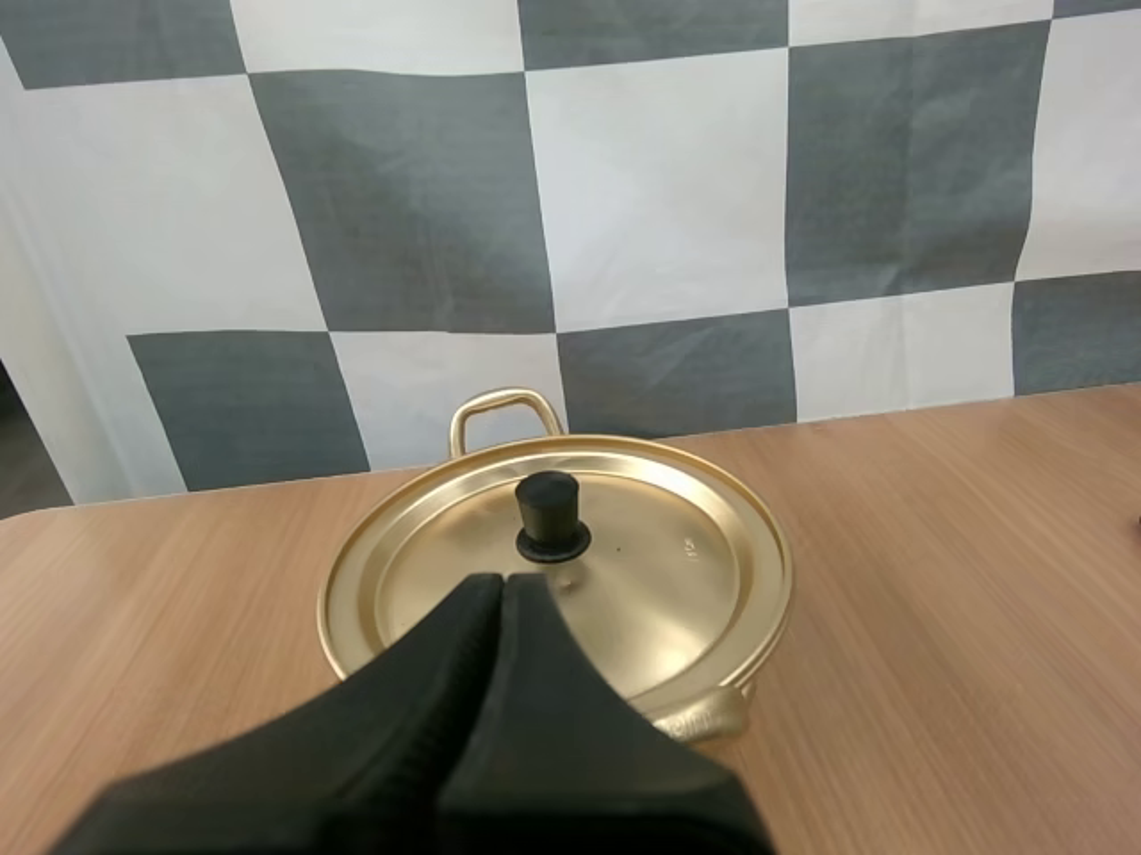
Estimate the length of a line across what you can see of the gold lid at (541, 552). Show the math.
Real span ≈ 16.4 cm
Opposite edges: (364, 520), (788, 599)
Span in pixels = sqrt((788 - 364)^2 + (599 - 520)^2) = 431 px
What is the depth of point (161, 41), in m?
0.411
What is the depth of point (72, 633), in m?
0.372
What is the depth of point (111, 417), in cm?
50.3
